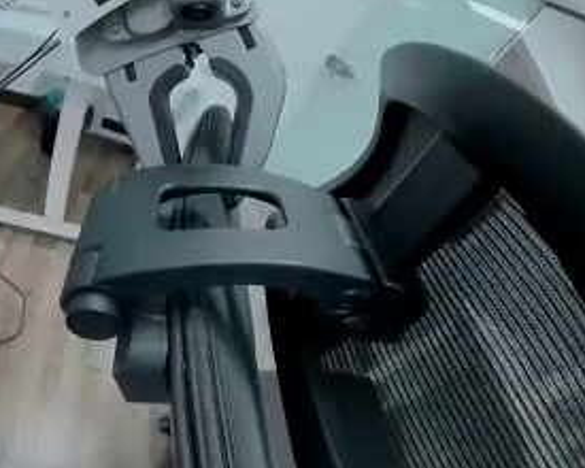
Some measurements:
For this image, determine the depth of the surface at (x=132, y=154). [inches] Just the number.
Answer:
65.7
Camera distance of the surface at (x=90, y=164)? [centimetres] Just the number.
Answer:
139.7
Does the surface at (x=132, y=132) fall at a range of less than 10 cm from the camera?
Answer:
no
